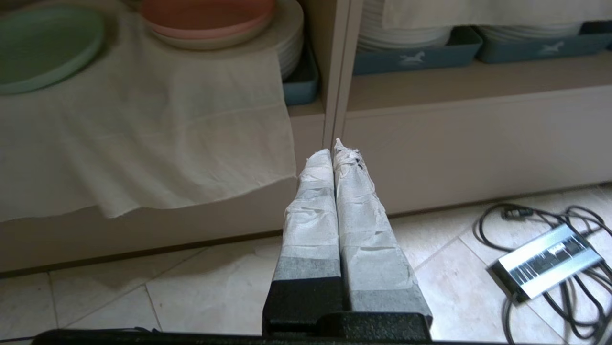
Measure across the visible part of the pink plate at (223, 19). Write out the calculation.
Real span ≈ 16.2 cm
Edges: (145, 19), (266, 19)
Apparent span = 266 − 145 = 121 px
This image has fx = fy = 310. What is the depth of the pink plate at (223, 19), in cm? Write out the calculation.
Distance from the camera = focal length × real span / apparent span = 310 × 16.2 / 121 = 41.5 cm
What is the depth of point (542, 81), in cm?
52.6
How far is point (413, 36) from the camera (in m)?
0.48
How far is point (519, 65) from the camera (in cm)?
55.0
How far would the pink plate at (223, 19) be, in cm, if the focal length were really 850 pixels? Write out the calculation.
Distance from the camera = focal length × real span / apparent span = 850 × 16.2 / 121 = 113.8 cm
